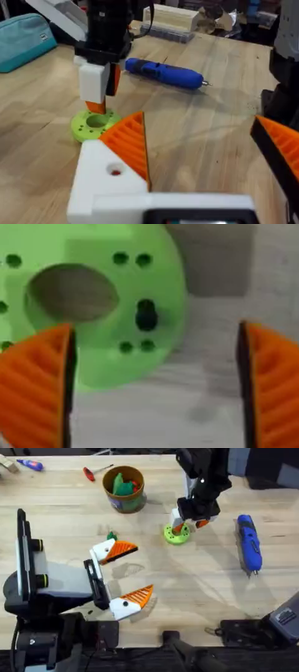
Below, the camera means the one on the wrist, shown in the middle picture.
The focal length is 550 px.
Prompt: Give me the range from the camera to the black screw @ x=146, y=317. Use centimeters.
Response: 21.1 cm

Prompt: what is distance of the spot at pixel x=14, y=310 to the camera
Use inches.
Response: 8.4 in

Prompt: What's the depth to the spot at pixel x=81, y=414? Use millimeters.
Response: 270 mm

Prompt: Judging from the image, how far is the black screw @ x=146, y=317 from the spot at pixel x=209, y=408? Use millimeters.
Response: 74 mm

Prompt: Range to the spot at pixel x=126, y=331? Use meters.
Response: 0.218 m

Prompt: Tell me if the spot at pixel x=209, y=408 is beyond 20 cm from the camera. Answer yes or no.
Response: yes

